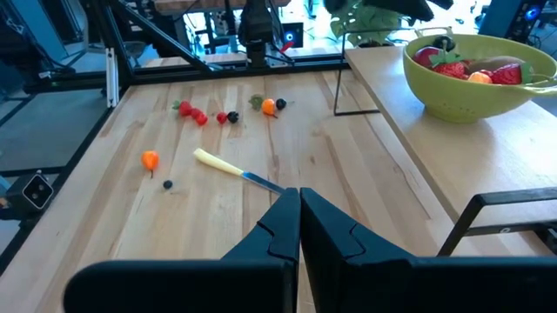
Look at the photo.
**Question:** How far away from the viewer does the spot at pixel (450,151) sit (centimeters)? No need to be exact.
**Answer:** Approximately 30 centimeters.

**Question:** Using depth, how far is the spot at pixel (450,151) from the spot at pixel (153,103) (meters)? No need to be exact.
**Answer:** Roughly 0.64 meters.

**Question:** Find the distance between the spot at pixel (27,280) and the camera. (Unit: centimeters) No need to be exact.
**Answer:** Roughly 36 centimeters from the viewpoint.

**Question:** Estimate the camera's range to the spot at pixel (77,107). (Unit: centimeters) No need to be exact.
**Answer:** 75 centimeters.

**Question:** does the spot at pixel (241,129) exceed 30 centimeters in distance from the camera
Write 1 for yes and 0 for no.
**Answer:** 1

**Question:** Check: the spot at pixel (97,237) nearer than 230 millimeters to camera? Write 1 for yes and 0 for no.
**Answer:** 0

